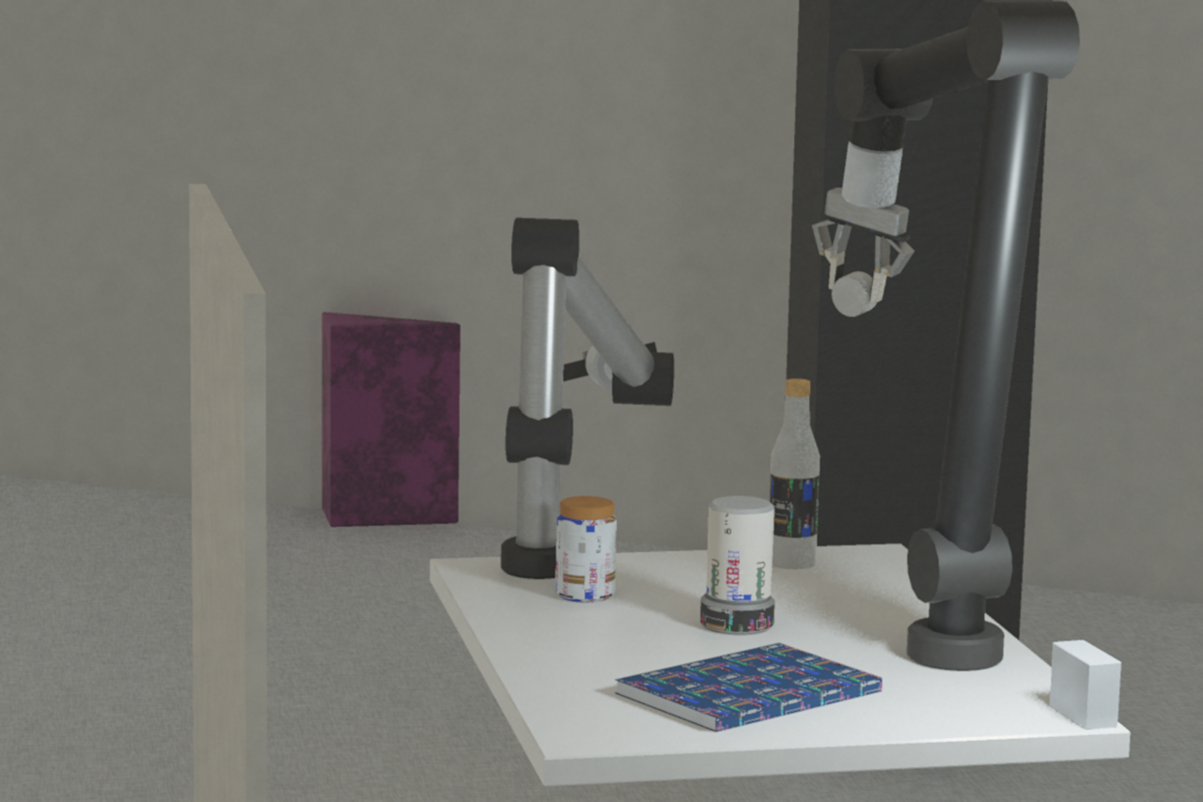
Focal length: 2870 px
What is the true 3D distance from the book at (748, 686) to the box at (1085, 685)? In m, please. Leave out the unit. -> 0.35
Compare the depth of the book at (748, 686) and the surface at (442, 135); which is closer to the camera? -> book at (748, 686)
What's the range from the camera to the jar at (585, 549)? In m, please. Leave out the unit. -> 3.35
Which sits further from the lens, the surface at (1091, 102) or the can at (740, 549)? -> surface at (1091, 102)
